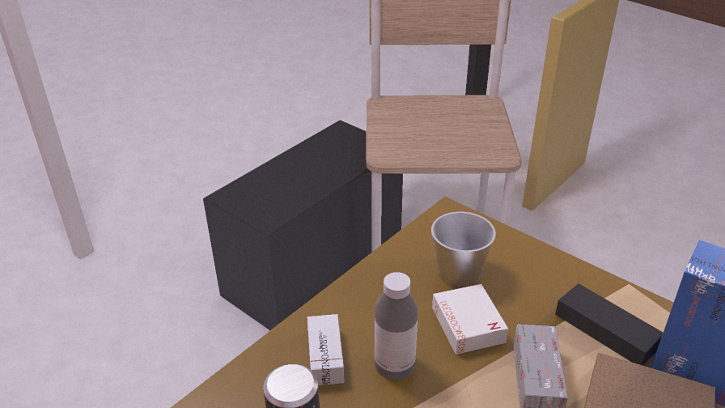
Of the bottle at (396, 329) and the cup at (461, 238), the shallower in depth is the bottle.
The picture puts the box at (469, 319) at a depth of 905 mm.
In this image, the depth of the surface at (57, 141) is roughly 2142 mm.
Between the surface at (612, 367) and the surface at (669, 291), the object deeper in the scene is the surface at (669, 291).
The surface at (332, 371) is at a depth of 845 mm.
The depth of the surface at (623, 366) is 840 mm.
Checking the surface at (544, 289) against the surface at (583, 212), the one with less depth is the surface at (544, 289).
